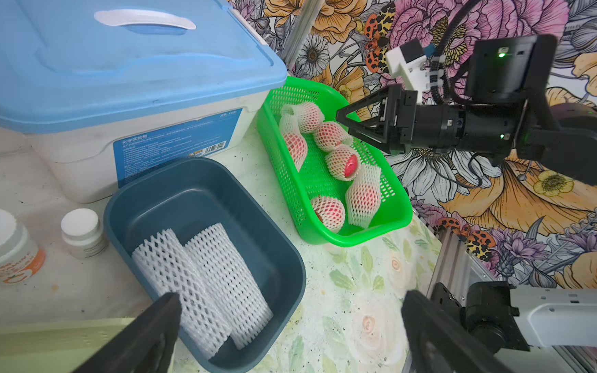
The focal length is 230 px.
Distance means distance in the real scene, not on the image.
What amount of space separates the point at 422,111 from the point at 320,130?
0.276 m

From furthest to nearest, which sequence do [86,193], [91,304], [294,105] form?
1. [294,105]
2. [86,193]
3. [91,304]

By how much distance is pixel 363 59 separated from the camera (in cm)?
66.5

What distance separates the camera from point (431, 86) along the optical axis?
32.2 cm

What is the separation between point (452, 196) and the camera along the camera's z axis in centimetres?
65.5

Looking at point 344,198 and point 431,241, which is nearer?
point 344,198

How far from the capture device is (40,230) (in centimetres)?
26.6

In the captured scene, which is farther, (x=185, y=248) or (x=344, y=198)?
(x=344, y=198)

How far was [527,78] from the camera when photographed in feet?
0.802

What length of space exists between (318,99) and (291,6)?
0.987 ft

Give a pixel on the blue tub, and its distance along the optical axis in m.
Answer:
[286, 261], 0.347 m

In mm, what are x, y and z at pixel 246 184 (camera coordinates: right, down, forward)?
(-100, -4, 435)

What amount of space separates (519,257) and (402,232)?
32.1cm

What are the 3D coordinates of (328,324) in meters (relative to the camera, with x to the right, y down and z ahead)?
(0.046, 0.201, 0.370)

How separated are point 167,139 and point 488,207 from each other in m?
0.746

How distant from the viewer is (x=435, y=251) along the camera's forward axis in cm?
60.1

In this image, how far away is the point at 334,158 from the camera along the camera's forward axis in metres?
0.525

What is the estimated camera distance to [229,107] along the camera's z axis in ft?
1.108
